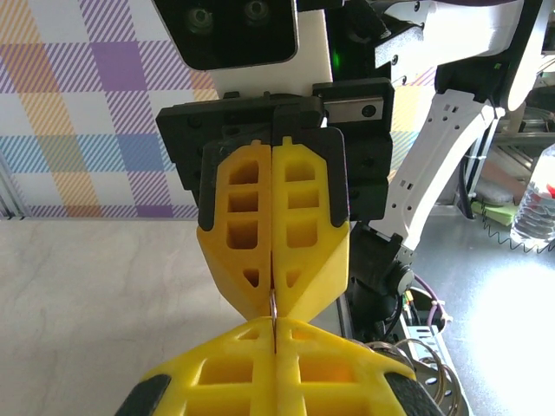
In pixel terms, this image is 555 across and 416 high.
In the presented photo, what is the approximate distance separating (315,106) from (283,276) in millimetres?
70

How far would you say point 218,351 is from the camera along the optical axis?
0.237 feet

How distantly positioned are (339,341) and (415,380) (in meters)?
0.019

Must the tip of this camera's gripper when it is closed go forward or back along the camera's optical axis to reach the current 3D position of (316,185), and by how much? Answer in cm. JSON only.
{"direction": "forward", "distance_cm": 2.4}

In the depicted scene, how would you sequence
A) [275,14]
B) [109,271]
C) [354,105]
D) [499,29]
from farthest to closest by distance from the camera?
1. [109,271]
2. [499,29]
3. [354,105]
4. [275,14]

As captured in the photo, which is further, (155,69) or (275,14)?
(155,69)

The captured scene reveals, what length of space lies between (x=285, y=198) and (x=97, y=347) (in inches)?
18.72

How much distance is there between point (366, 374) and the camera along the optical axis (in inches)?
2.48

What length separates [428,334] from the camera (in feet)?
1.562

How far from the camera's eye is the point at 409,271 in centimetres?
41.9

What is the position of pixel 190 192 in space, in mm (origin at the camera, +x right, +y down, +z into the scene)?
(-190, -38, 788)

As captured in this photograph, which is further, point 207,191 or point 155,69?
point 155,69

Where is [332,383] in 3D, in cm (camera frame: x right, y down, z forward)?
(1.1, 3.1, 6.1)

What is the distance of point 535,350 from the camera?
451 mm

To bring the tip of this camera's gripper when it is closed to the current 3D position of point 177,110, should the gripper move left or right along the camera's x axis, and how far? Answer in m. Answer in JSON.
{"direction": "left", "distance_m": 0.041}

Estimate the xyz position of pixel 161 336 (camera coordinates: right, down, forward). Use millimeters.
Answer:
(-158, 182, 484)

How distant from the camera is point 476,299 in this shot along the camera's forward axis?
20.73 inches

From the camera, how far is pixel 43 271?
0.600 meters

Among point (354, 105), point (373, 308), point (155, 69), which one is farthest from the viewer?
point (155, 69)

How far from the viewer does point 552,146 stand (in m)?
0.558

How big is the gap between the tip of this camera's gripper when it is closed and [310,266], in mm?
24

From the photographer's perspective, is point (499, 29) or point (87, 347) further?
point (87, 347)

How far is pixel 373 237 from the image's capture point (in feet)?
1.402

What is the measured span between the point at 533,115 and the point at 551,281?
0.802 meters

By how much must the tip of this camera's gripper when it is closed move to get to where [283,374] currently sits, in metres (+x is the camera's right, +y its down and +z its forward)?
(0.001, -0.004, -0.030)

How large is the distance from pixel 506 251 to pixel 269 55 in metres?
0.669

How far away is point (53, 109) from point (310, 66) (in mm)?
736
